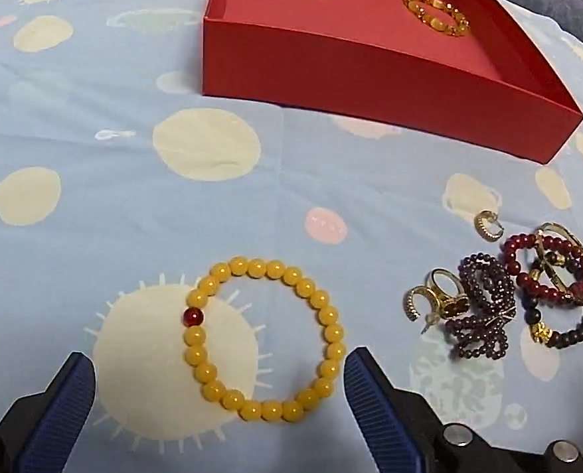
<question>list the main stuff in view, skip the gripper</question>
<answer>bead bracelets, rings, red box, patterned cloth</answer>
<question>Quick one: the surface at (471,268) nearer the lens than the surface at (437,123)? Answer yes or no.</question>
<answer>Yes.</answer>
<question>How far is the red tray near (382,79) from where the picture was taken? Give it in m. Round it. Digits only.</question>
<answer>0.20</answer>
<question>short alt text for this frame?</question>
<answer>Beaded jewelry on a spotted blue cloth</answer>
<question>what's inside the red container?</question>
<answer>A yellowish beaded bracelet is in it, near the top edge of the view.</answer>
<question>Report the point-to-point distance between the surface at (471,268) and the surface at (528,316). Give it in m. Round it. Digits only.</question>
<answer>0.04</answer>
